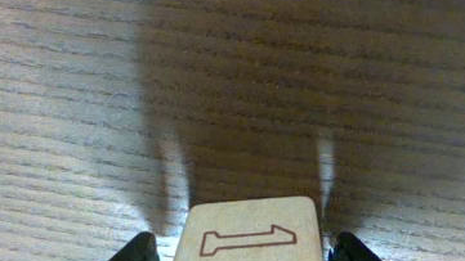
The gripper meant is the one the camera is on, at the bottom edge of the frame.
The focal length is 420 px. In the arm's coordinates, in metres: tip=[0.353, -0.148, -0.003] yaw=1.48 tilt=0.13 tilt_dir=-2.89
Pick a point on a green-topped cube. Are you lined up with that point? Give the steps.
Green-topped cube: pixel (244, 256)
Going straight down, the gripper lands at: (235, 257)
Gap right in the picture ~ 0.002 m
Gap up in the picture ~ 0.009 m
Picture right, in the arm's axes = (cos(yaw), sin(yaw)) = (cos(1.48), sin(1.48)) = (0.091, 0.996)
Picture up, in the arm's axes = (-sin(yaw), cos(yaw)) = (-0.996, 0.091)
Move = gap right * picture right + gap up * picture up = 0.002 * (0.091, 0.996) + 0.009 * (-0.996, 0.091) = (-0.009, 0.003) m
Goal = tip + move = (0.353, -0.148) + (-0.009, 0.003) = (0.344, -0.145) m
Distance to move = sqrt((-0.009)**2 + 0.003**2) = 0.009 m
Lined up (within 0.02 m)? 0.009 < 0.02, so yes
